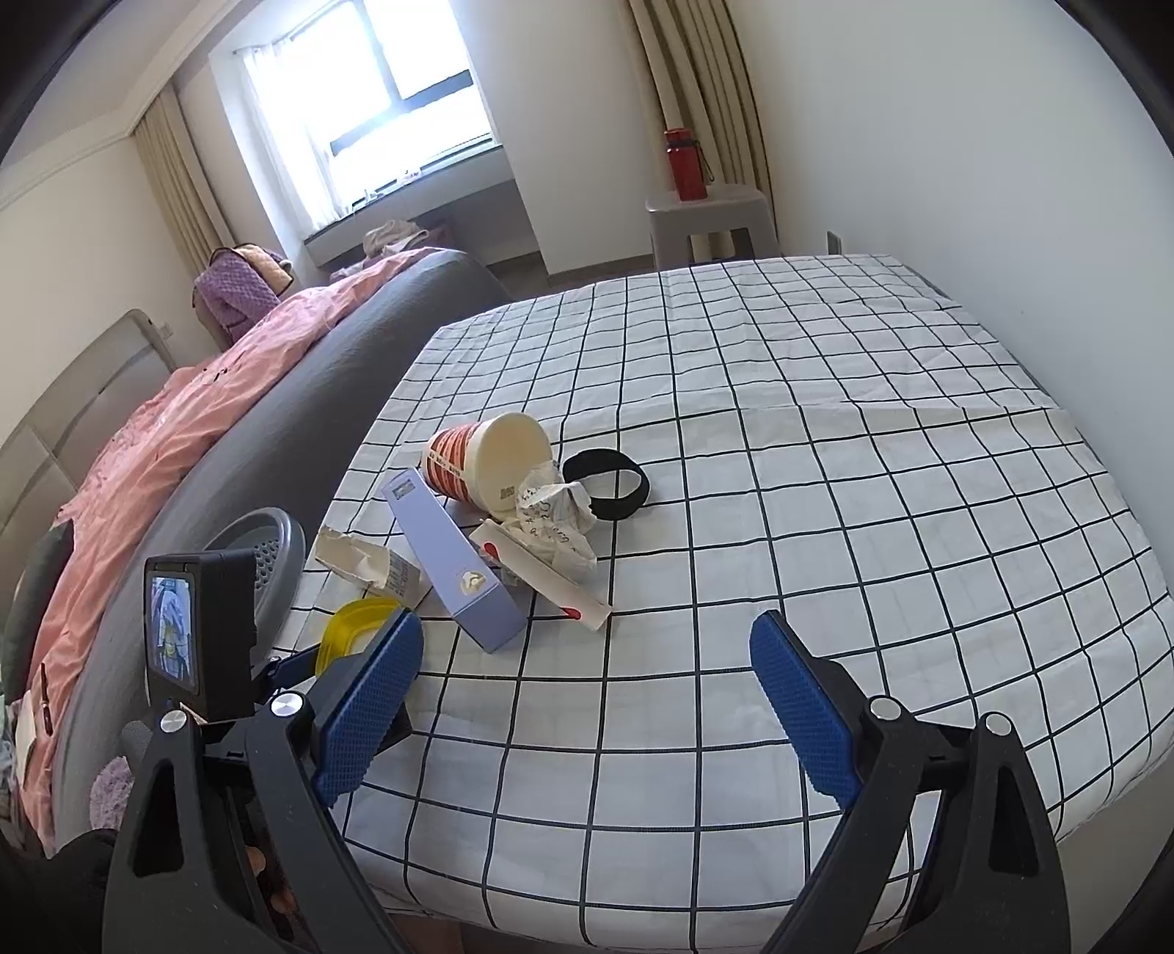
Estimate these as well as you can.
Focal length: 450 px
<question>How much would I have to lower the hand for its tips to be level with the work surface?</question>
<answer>The tips are 9.7cm up.</answer>
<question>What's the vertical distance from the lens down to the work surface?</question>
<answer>The camera is at 21.0cm.</answer>
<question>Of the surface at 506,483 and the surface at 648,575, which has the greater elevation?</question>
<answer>The surface at 506,483 is higher.</answer>
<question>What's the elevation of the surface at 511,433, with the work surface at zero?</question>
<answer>Its height is 5.3cm.</answer>
